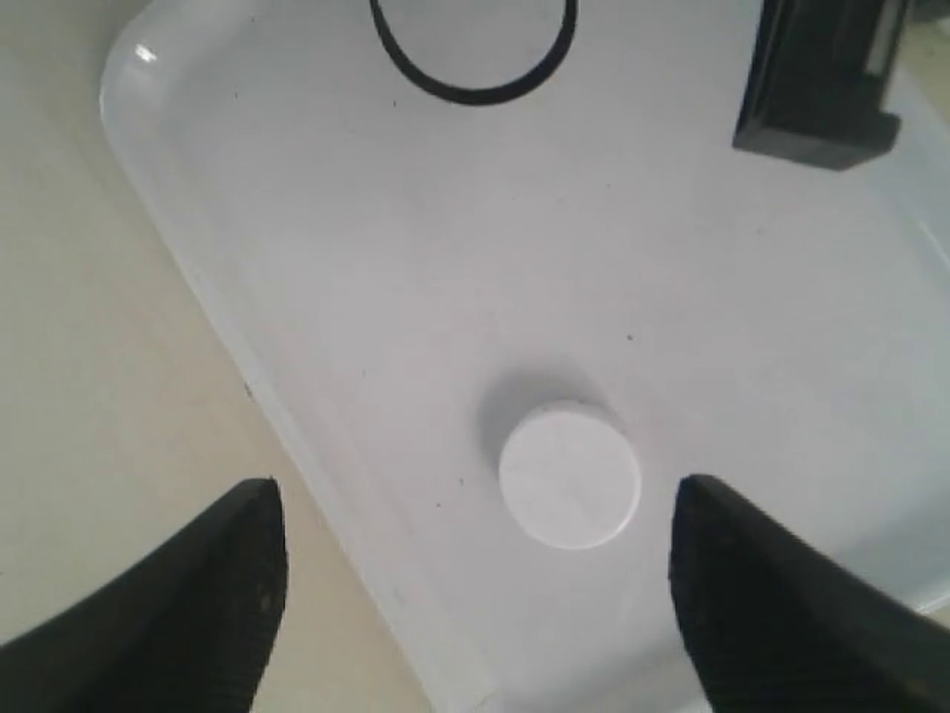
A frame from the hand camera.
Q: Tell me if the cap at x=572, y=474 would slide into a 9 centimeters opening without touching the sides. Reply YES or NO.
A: YES
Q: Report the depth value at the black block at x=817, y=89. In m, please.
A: 0.109 meters
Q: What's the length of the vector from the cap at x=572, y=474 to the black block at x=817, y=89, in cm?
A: 13.4 centimeters
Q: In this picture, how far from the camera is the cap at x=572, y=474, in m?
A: 0.216 meters
